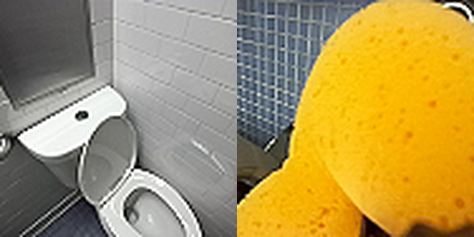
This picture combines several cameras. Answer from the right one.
straight-line distance the surface at (270, 11) to the surface at (258, 44): 0.151 meters
the surface at (291, 109) to the surface at (286, 81) dist: 0.109 meters
range to the surface at (286, 81): 0.838 meters
straight-line distance the surface at (270, 84) to the surface at (291, 54): 0.179 meters
